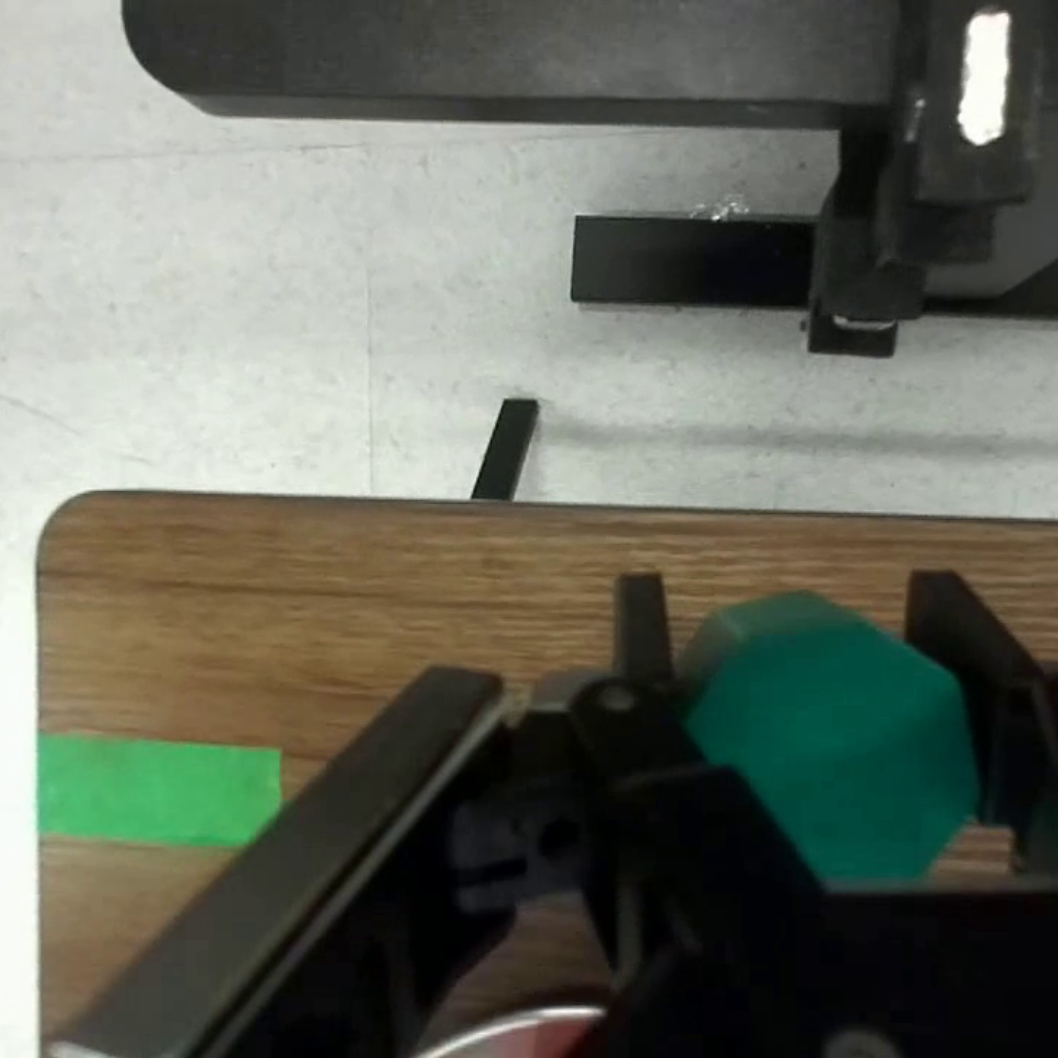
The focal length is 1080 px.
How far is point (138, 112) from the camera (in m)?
0.963
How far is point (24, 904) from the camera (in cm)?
102.2
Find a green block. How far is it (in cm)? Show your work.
Position in the image: (826, 714)
Endpoints: (728, 608), (947, 842)
Apparent size = √((947 - 728)² + (842 - 608)²) = 320 px
Physical size ≈ 4.3 cm
Depth = focal length × physical size / apparent size = 1080 × 4.3 / 320 = 14.5 cm
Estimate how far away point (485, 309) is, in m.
0.926
